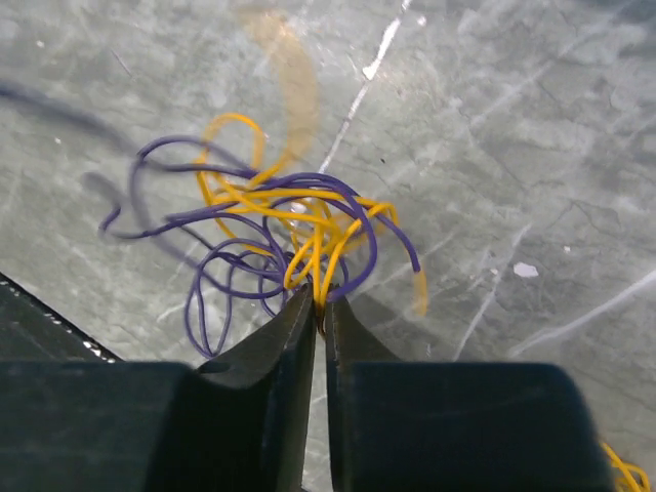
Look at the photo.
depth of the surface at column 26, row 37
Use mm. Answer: 188
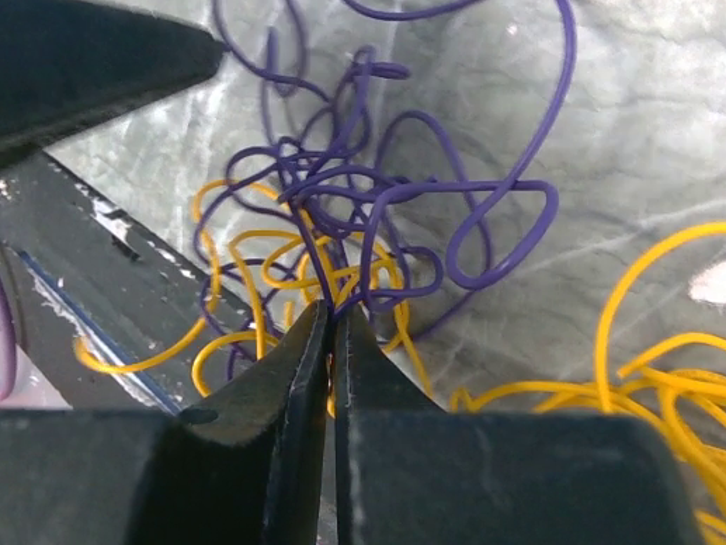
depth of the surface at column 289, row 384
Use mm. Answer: 91
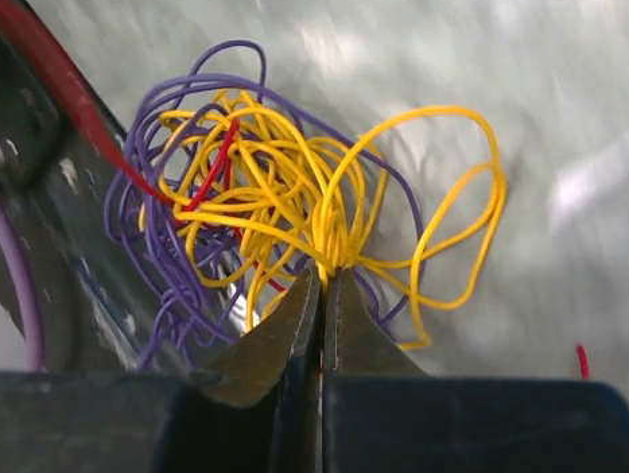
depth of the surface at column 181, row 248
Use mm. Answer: 189
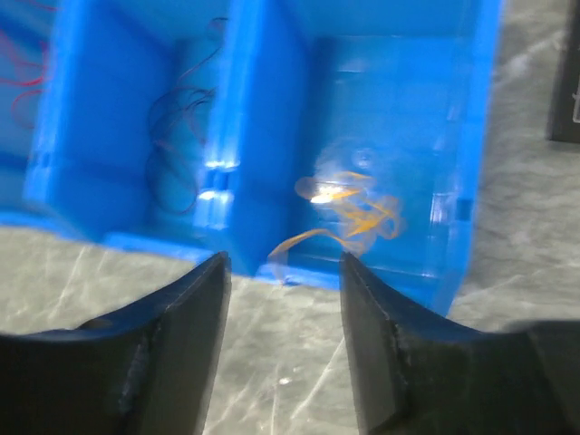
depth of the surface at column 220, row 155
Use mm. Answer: 225
